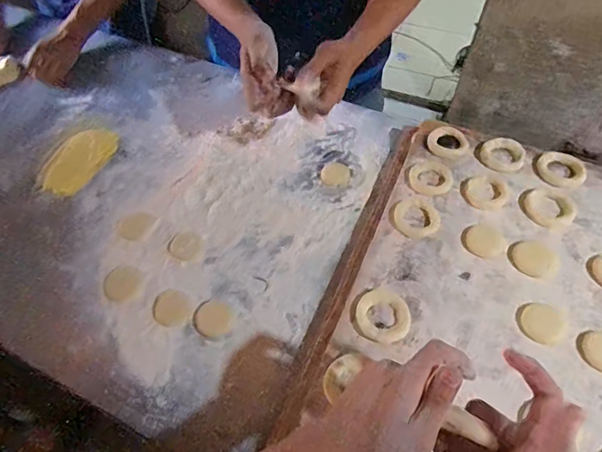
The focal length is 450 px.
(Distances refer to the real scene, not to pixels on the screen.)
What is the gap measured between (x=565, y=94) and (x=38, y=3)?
70.46 inches

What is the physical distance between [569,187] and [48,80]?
0.95 meters

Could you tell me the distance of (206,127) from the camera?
792 mm

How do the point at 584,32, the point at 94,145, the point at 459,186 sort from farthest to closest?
1. the point at 584,32
2. the point at 94,145
3. the point at 459,186

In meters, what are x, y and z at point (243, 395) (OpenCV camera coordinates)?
(-0.072, 0.205, 0.555)

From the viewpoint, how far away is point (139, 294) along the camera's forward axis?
632 millimetres

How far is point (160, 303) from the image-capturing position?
0.62m

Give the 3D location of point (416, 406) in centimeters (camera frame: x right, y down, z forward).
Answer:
(9.0, 14.2, 37.3)

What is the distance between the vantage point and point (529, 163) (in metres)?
0.70

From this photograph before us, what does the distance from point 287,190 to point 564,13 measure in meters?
1.44

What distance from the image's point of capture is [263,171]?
0.75 metres

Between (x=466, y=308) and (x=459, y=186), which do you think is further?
(x=459, y=186)

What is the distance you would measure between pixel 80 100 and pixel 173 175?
28.4 cm

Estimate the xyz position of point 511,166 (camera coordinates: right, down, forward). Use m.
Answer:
(0.316, -0.092, 0.699)

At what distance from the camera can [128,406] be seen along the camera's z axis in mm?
557

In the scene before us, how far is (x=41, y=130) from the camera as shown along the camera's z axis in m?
0.80

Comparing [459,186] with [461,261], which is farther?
[459,186]

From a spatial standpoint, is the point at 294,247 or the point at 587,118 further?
the point at 587,118

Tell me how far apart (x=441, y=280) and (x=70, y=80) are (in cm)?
77.8

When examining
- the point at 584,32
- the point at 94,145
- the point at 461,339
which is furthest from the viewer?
the point at 584,32

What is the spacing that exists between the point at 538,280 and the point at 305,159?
0.38 metres

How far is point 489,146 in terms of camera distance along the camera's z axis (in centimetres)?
72.3

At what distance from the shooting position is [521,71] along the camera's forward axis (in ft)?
5.71
